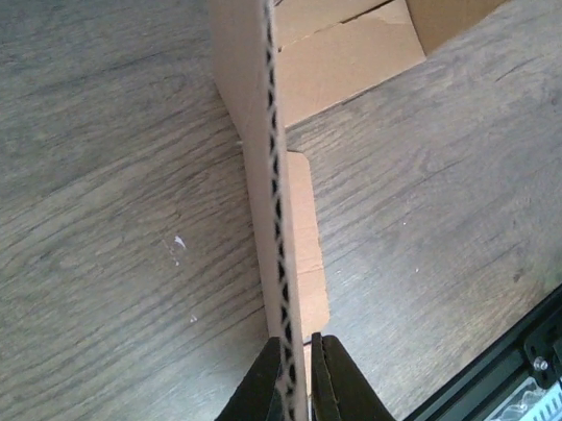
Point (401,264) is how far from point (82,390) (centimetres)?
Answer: Approximately 29.0cm.
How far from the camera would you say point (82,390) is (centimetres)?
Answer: I'd estimate 30.8cm.
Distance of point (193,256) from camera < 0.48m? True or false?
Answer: True
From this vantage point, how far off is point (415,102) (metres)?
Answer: Looks like 0.399m.
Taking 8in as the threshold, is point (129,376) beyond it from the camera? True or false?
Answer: True
